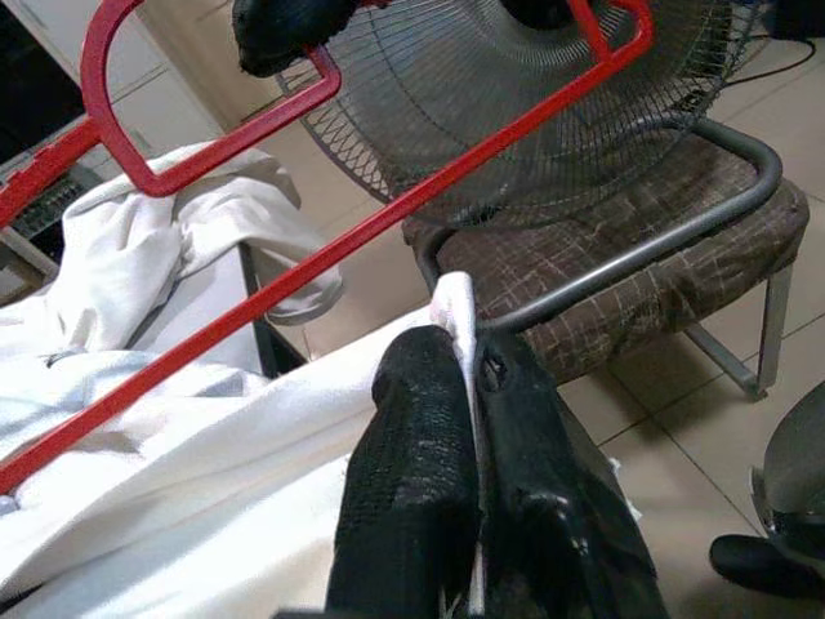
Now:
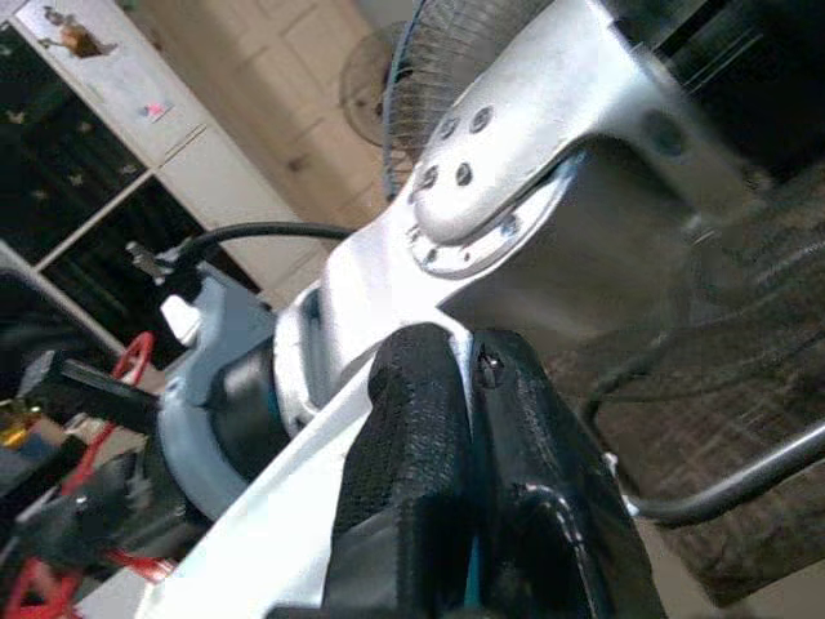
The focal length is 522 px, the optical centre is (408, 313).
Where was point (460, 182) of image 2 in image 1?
out of view
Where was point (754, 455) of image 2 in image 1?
[558, 286]
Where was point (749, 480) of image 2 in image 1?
[550, 304]
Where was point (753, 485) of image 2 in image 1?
[552, 308]
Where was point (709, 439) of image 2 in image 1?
[527, 272]
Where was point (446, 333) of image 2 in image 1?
on the gripper
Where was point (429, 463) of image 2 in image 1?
on the gripper
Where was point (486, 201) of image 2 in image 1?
out of view
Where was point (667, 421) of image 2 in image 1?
[495, 258]
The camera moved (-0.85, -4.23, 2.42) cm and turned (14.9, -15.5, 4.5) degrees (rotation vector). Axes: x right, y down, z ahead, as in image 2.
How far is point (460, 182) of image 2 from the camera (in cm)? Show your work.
Same point in image 1: out of view, so can't triangulate
Depth ≈ 12.9 cm
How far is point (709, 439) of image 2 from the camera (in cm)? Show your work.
Same point in image 1: (527, 272)
Lens distortion: small
With the camera's turn undone = (527, 272) rotated by (-14.9, 15.5, -4.5) degrees = (694, 396)
Disparity in y = 396 - 439 = -43 px
Pixels from centre = 396 - 313 = 83 px
Depth = (focal length × move down - pixels from centre × move ahead) / disparity = (522 × (-4.23) - 83 × 2.42) / (-43) = (-2208.06 - 200.86) / (-43) = -2408.92 / (-43) = 56.0 cm
